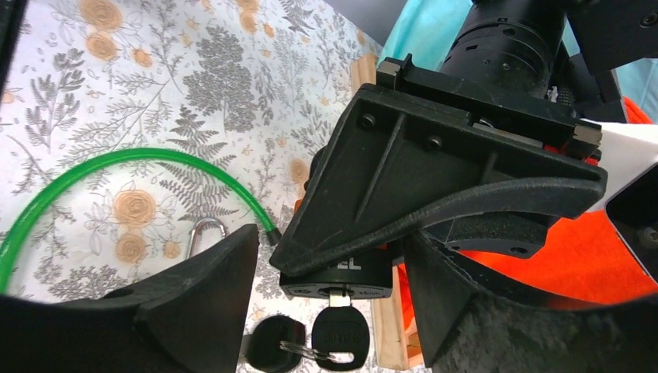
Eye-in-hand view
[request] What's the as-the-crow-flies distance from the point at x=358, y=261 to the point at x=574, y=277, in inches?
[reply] Around 20.6 in
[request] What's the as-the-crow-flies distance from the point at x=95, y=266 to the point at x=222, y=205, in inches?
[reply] Around 5.7 in
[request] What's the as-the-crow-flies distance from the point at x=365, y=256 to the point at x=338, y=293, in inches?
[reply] Around 0.7 in
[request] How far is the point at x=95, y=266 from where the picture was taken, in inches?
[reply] Around 12.1 in
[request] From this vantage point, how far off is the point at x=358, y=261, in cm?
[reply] Around 13.3 cm
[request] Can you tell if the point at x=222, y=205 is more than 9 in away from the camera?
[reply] Yes
